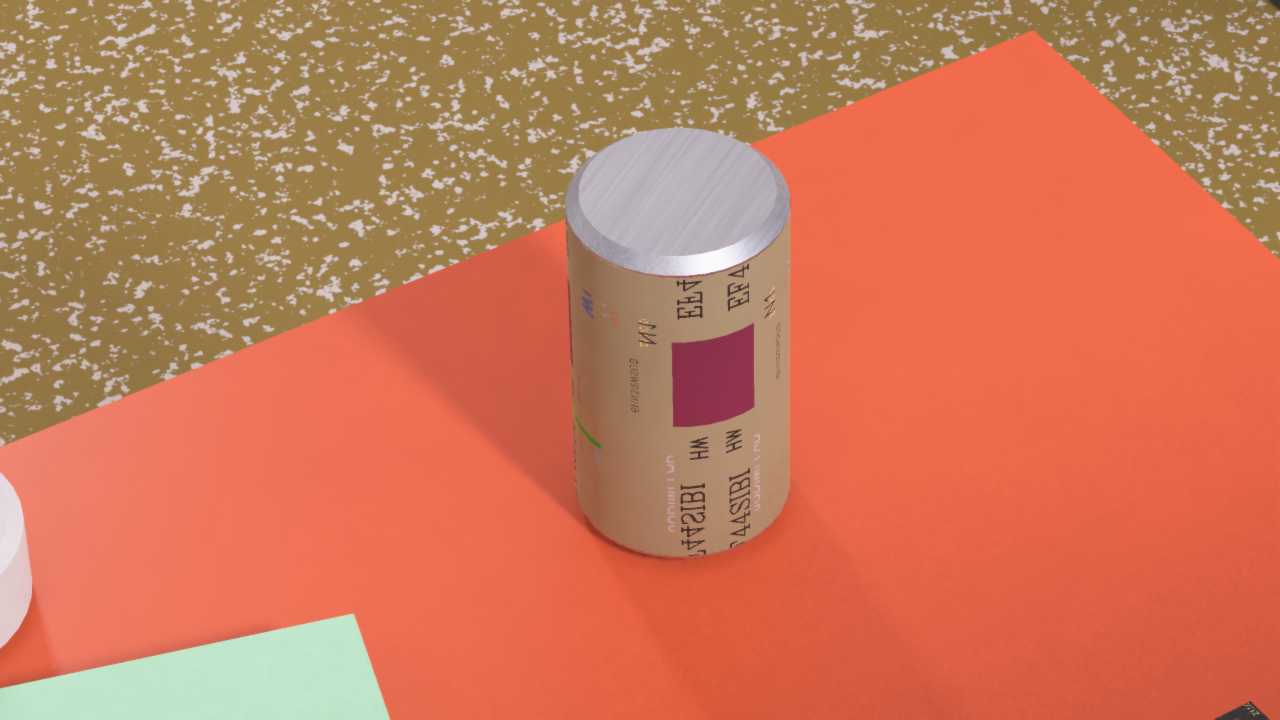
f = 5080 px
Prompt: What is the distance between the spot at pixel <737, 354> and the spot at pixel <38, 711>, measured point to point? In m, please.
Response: 0.2m.

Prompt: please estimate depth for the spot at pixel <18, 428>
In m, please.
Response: 2.8m.

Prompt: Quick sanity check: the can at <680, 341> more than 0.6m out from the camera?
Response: Yes.

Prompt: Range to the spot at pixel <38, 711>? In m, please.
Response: 1.5m.

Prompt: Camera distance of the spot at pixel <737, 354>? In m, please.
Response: 1.5m.

